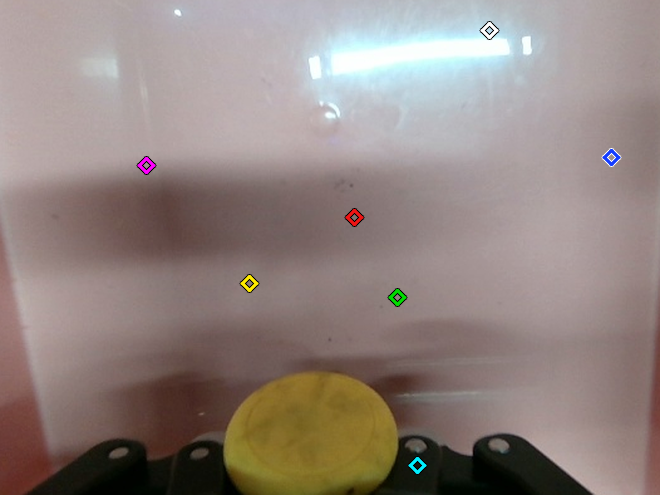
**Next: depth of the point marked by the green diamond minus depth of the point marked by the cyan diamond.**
about 5.8 cm

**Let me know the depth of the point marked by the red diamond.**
about 15.8 cm

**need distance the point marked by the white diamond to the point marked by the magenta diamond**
about 11.5 cm

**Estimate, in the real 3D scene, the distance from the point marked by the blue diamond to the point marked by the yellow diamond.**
about 12.5 cm

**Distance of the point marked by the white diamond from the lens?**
about 14.2 cm

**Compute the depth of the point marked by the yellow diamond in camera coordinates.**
about 16.5 cm

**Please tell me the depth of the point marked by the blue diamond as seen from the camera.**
about 14.8 cm

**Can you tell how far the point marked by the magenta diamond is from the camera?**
about 15.7 cm

